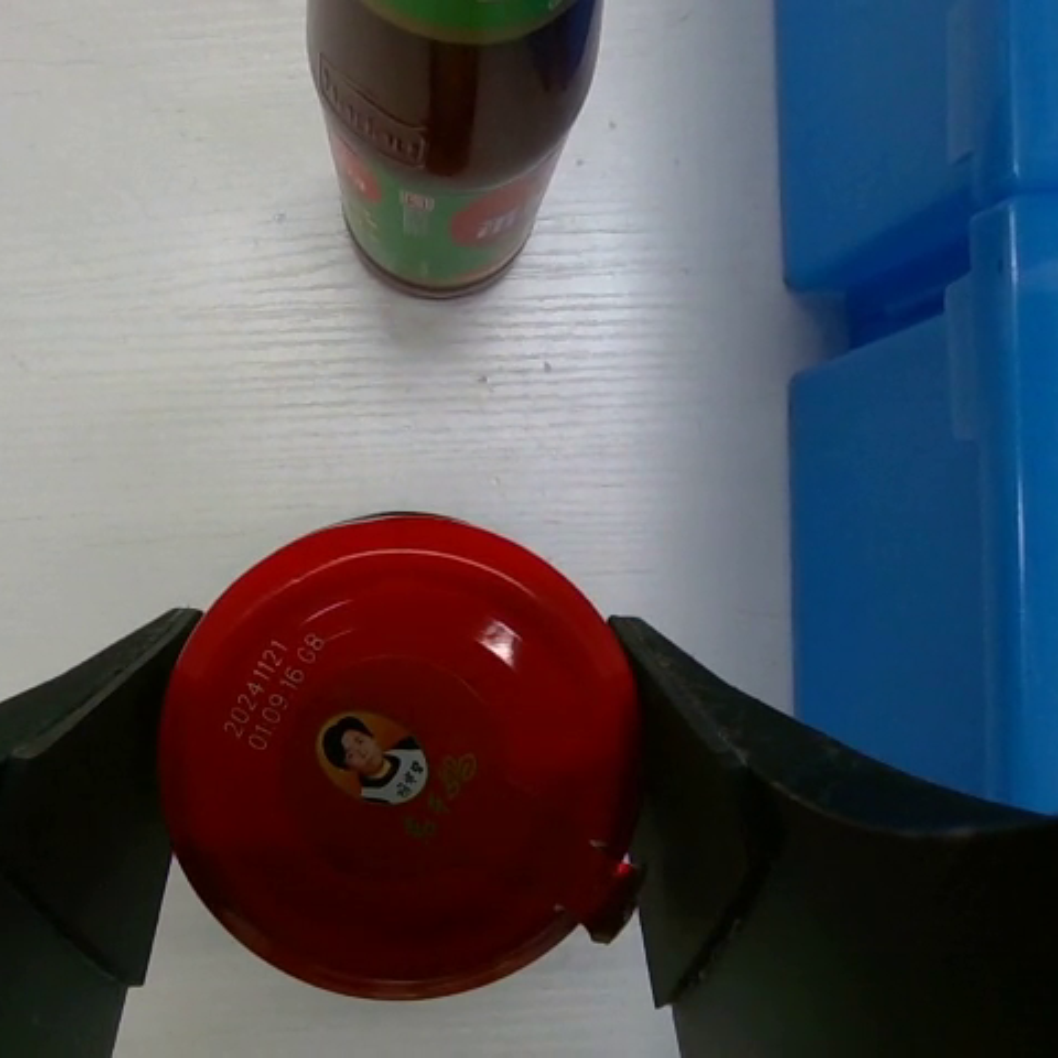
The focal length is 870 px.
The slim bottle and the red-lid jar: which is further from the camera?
The slim bottle.
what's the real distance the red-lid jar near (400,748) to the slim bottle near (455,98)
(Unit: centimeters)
Around 10.0 centimeters.
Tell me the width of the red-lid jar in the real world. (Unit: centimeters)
Around 6.3 centimeters.
